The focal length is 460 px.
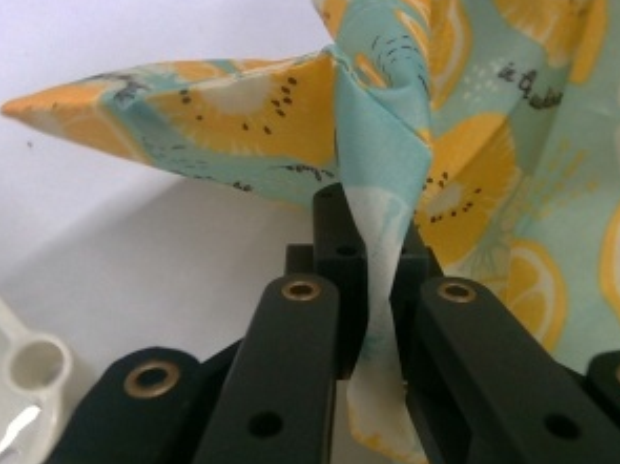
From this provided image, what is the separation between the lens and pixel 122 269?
175 millimetres

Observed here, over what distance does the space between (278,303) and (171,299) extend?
0.112 metres

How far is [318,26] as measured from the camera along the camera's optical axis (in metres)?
0.261

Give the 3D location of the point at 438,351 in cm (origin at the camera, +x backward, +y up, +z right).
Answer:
(-6.8, -1.8, 1.9)

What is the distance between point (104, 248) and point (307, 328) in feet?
0.440

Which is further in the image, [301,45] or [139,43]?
[301,45]

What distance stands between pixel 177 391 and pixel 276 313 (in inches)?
0.75

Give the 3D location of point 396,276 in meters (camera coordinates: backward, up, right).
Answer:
(-0.087, -0.008, 0.017)

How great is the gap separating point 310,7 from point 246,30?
1.81 inches

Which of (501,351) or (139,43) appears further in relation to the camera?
(139,43)

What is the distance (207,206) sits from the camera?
0.639 feet

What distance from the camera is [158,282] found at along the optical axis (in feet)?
0.579

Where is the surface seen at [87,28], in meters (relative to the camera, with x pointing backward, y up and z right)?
(-0.219, 0.097, -0.106)

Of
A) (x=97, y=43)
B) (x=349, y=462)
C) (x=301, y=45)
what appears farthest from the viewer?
(x=301, y=45)

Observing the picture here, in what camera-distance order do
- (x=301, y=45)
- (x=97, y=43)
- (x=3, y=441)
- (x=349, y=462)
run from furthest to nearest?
(x=301, y=45)
(x=97, y=43)
(x=349, y=462)
(x=3, y=441)

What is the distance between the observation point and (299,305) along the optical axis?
0.243ft

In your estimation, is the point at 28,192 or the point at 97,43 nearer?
the point at 28,192

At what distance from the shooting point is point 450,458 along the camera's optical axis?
0.221 feet

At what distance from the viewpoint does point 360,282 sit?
8.7 cm

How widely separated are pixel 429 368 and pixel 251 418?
0.115 feet

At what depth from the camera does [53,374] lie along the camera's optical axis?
0.122 m

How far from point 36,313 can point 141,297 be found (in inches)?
1.37

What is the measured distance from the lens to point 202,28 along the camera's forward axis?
0.779 ft
